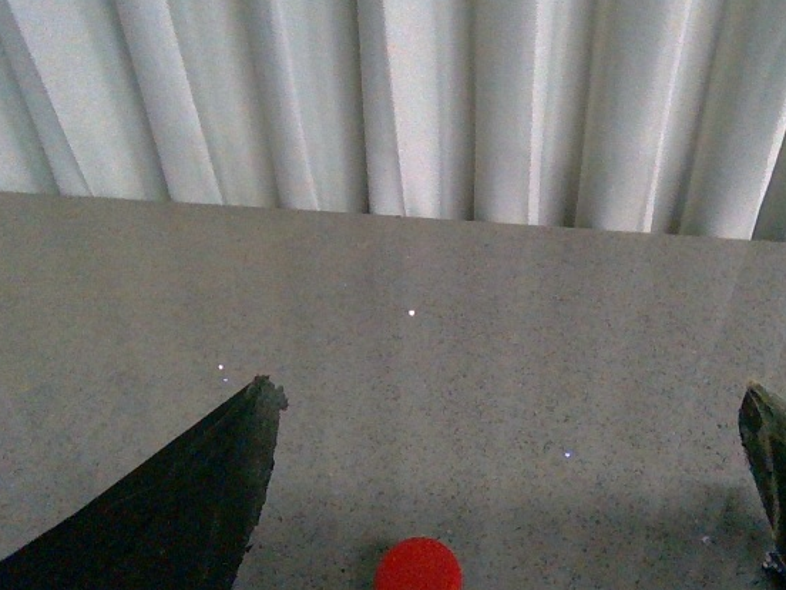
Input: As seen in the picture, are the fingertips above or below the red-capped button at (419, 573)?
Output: In the picture, the fingertips are above the red-capped button at (419, 573).
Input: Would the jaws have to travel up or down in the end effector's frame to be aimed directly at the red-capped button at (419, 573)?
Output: You'd move down.
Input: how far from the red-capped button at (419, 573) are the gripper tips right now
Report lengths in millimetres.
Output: Close to 177mm.
